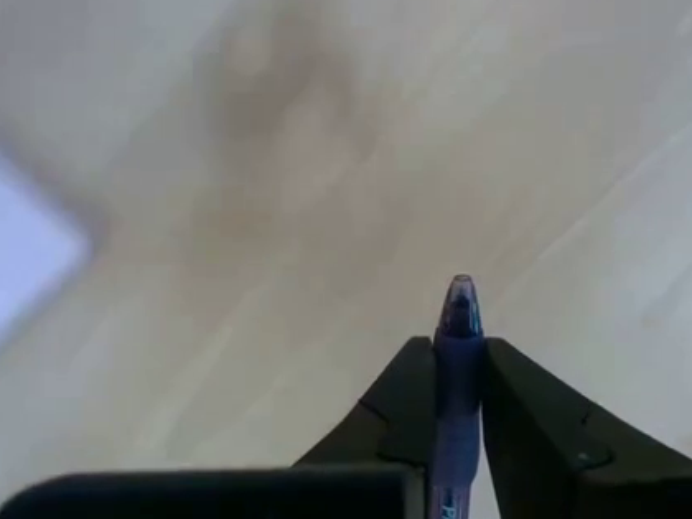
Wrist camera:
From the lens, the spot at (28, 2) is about 12.9 cm away.
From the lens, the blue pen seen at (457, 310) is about 9.9 cm away.
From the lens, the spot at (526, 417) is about 7.1 cm away.
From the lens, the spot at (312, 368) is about 15.4 cm away.
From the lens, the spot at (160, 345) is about 15.1 cm away.
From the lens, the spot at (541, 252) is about 14.7 cm away.
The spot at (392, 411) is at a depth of 7.3 cm.
